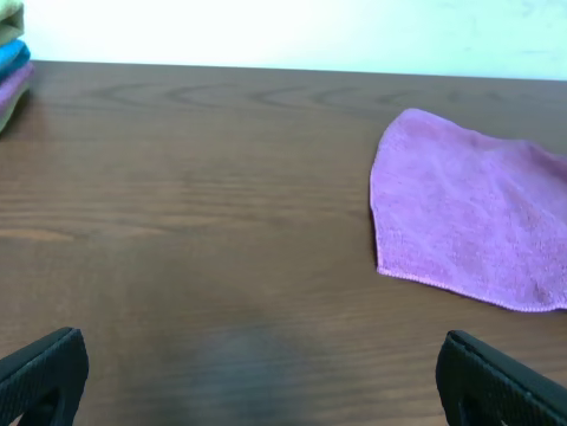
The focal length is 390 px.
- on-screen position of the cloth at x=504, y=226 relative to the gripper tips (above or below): Above
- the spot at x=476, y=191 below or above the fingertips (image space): Above
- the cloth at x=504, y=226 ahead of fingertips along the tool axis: 26.9 centimeters
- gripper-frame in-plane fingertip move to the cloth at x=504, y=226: Right 24.8 centimeters, down 10.8 centimeters
